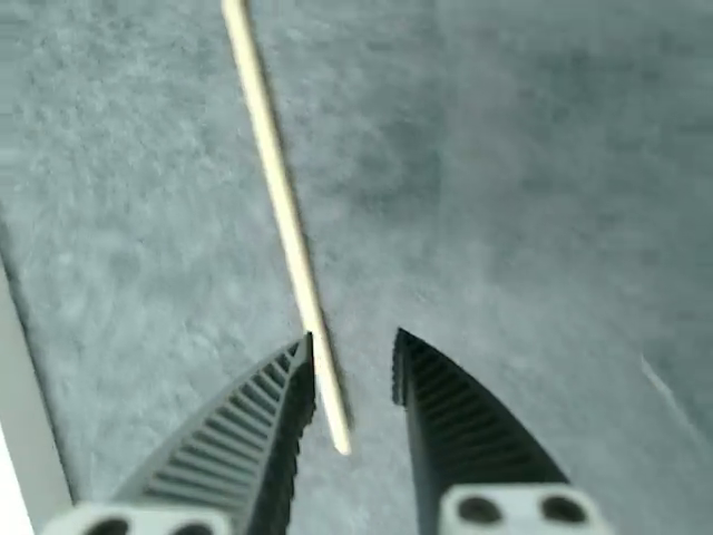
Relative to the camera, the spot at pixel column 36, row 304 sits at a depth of 0.192m.
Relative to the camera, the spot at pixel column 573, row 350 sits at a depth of 0.165m.
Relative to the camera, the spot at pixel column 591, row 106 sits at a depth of 0.148m.
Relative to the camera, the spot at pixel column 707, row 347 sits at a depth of 0.158m.
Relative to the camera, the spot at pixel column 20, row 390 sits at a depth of 0.191m.
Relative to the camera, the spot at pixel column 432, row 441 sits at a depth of 0.091m.
